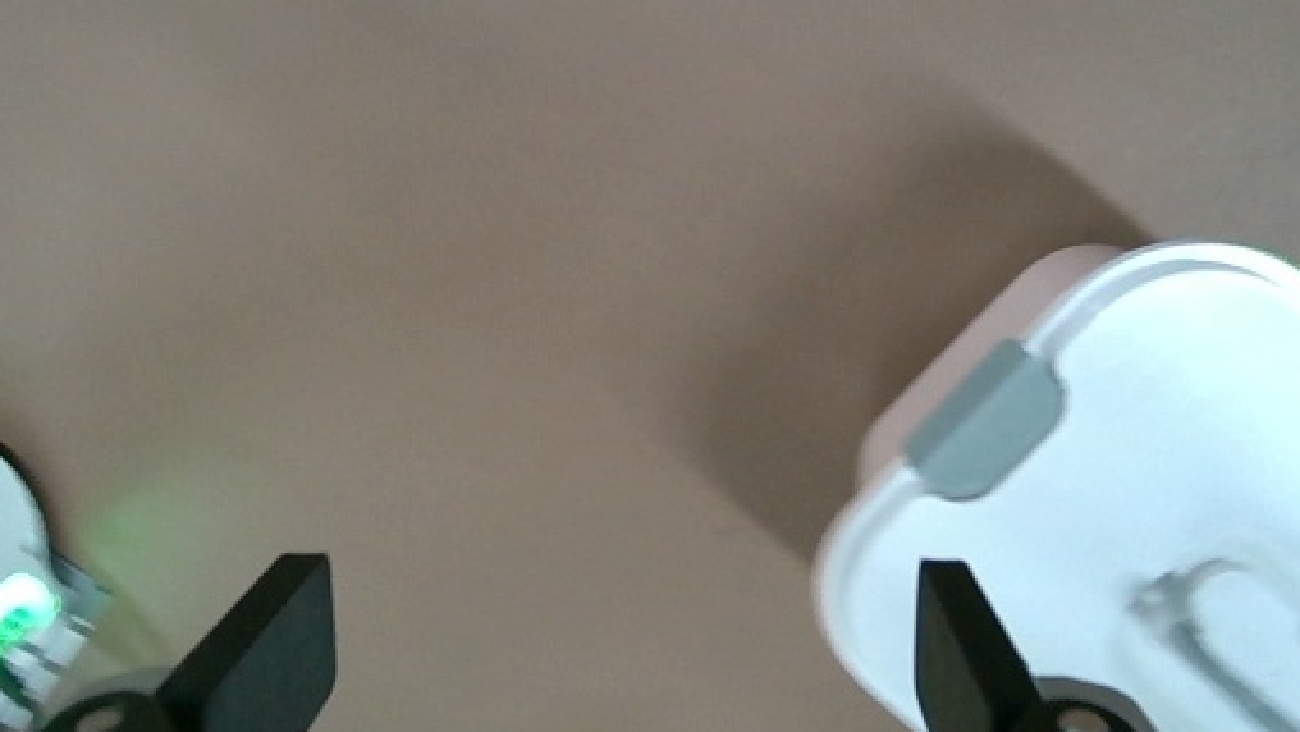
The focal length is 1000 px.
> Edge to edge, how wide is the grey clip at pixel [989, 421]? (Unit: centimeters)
4 cm or so.
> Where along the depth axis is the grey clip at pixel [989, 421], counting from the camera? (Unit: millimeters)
Its depth is about 378 mm.
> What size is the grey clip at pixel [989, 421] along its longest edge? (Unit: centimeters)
Best guess, 7 cm.
